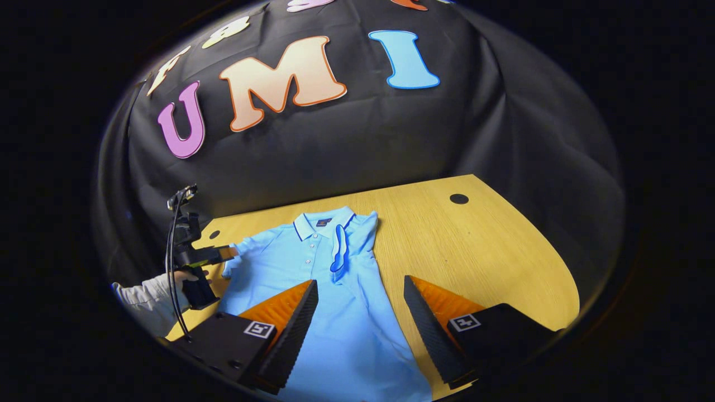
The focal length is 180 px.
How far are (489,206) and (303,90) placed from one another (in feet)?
2.028

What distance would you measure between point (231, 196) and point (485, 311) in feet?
2.427

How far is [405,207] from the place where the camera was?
18.64 inches

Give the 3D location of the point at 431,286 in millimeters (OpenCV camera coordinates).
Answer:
(56, 71, 115)

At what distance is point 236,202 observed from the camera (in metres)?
0.574

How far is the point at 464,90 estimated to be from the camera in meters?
0.373

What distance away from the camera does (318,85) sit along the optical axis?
1.196ft

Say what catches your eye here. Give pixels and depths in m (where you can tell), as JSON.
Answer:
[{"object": "yellow wooden worktop", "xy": [475, 251], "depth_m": 0.291}, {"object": "round black cap", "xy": [459, 198], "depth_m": 0.454}, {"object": "pale sleeve", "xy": [142, 304]}, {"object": "light blue short-sleeved polo shirt", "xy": [313, 262], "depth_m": 0.354}]

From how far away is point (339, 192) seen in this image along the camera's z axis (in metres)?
0.590

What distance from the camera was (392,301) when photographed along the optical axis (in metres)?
0.251

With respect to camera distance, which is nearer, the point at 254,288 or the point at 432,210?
the point at 254,288

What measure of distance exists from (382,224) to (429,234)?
119 millimetres

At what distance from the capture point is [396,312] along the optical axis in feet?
0.753

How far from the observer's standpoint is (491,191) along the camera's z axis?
0.446 m

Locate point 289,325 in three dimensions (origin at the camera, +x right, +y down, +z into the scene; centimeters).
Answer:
(-3.8, 7.5, 7.2)

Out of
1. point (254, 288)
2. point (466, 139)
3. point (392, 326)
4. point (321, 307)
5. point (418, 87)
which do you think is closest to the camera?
point (392, 326)

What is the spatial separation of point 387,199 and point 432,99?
37.8cm

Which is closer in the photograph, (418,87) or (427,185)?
(418,87)
